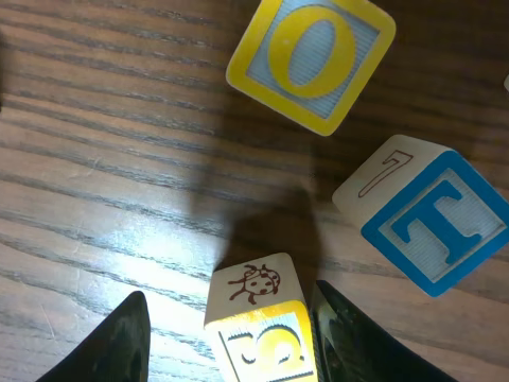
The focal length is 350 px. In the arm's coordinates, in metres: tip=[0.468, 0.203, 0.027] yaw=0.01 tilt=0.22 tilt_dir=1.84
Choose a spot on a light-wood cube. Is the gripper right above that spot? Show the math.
Light-wood cube: at (258, 323)
Where the gripper would land: (221, 298)
Error right in the image ≈ 0.011 m
Error up in the image ≈ -0.004 m
Image right, in the arm's axes = (cos(yaw), sin(yaw)) = (cos(0.01), sin(0.01)) = (1.000, 0.010)
Image up, in the arm's axes = (-sin(yaw), cos(yaw)) = (-0.010, 1.000)
Move = error right × image right + error up × image up = 0.011 × (1.000, 0.010) + (-0.004) × (-0.010, 1.000) = (0.011, -0.004) m
Target = tip + move = (0.468, 0.203) + (0.011, -0.004) = (0.479, 0.199) m
Length of the move = √(0.011² + (-0.004)²) = 0.012 m
Lined up (within 0.02 m)? 0.012 < 0.02, so yes
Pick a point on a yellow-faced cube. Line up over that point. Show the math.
Yellow-faced cube: at (314, 44)
Where the gripper would land: (221, 298)
Error right in the image ≈ 0.021 m
Error up in the image ≈ 0.070 m
Image right, in the arm's axes = (cos(yaw), sin(yaw)) = (cos(0.01), sin(0.01)) = (1.000, 0.010)
Image up, in the arm's axes = (-sin(yaw), cos(yaw)) = (-0.010, 1.000)
Move = error right × image right + error up × image up = 0.021 × (1.000, 0.010) + 0.070 × (-0.010, 1.000) = (0.020, 0.070) m
Target = tip + move = (0.468, 0.203) + (0.020, 0.070) = (0.488, 0.273) m
Length of the move = √(0.020² + 0.070²) = 0.073 m
Already lined up (within 0.02 m)? 0.073 ≥ 0.02, so no
